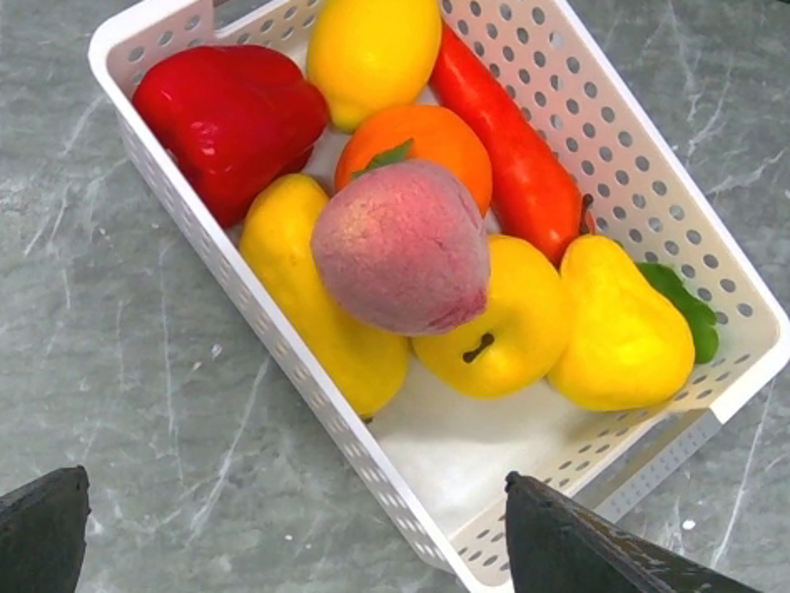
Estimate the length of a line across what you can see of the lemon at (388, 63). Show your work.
Physical size ≈ 6.5 cm
Endpoints: (306, 63), (435, 63)
Size in pixels = 435 − 306 = 129 px
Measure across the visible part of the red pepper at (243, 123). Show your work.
Physical size ≈ 6.8 cm
Endpoints: (185, 49), (283, 174)
Size in pixels = √((283 − 185)² + (174 − 49)²) = 159 px
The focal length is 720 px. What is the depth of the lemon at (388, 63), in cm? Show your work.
Depth = focal length × physical size ÷ size in pixels = 720 × 6.5 ÷ 129 = 36.3 cm
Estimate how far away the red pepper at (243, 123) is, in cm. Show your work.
Depth = focal length × physical size ÷ size in pixels = 720 × 6.8 ÷ 159 = 30.8 cm
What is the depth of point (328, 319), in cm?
32.9
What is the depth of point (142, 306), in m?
0.365
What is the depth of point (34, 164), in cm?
36.3
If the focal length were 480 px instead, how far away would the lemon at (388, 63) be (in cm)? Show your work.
Depth = focal length × physical size ÷ size in pixels = 480 × 6.5 ÷ 129 = 24.2 cm
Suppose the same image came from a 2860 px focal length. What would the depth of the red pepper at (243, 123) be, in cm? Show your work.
Depth = focal length × physical size ÷ size in pixels = 2860 × 6.8 ÷ 159 = 122.3 cm
